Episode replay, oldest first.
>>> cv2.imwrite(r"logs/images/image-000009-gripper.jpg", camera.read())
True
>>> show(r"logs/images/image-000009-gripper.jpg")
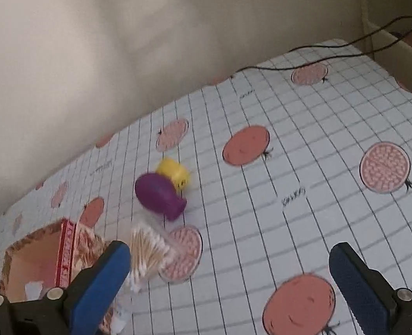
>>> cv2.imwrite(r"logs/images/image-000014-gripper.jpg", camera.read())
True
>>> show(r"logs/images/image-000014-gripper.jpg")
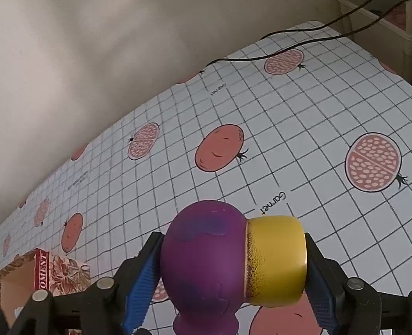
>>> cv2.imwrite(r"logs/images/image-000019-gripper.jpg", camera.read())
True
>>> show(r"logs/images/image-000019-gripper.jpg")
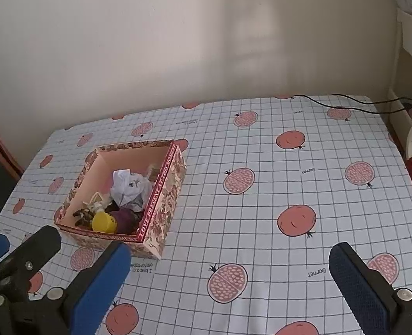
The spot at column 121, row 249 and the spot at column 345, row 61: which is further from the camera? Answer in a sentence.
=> The spot at column 345, row 61 is the farther one.
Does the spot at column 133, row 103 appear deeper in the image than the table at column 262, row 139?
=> yes
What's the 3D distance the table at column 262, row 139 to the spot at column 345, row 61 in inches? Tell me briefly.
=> Looks like 14.7 inches.
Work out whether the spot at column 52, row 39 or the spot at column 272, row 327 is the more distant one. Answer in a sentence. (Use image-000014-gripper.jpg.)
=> The farther one is the spot at column 52, row 39.
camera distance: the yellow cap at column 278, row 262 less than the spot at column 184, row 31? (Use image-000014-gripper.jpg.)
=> yes
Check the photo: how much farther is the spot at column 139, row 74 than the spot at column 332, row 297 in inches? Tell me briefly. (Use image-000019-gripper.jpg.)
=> 18.9 inches.
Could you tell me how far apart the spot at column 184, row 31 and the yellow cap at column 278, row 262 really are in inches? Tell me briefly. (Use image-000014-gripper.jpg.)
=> About 17.2 inches apart.
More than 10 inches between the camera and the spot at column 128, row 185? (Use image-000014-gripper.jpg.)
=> yes
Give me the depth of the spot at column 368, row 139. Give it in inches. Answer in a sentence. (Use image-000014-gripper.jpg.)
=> That's 8.2 inches.
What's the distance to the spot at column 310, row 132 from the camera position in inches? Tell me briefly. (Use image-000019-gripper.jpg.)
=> 21.2 inches or so.
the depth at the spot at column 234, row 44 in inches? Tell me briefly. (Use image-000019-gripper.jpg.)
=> 25.1 inches, roughly.
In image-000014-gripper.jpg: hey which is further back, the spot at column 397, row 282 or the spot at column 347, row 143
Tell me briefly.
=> Farther: the spot at column 347, row 143
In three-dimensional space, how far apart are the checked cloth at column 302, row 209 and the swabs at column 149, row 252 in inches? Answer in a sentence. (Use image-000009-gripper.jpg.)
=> They're about 6.9 inches apart.
